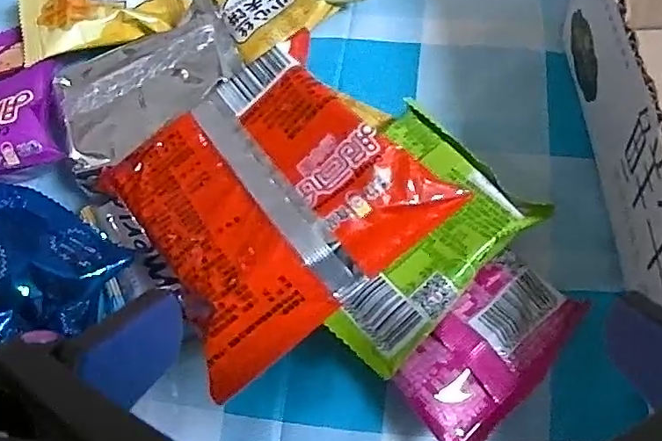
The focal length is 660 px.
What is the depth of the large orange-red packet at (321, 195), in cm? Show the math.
Physical size ≈ 7.4 cm
Opposite edges: (176, 272), (405, 152)
Size in the image = √((405 − 176)² + (272 − 152)²) = 259 px
Distance = focal length × physical size ÷ size in the image = 660 × 7.4 ÷ 259 = 18.9 cm
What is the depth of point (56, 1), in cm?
28.1
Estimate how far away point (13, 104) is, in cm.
24.2
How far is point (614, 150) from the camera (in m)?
0.23
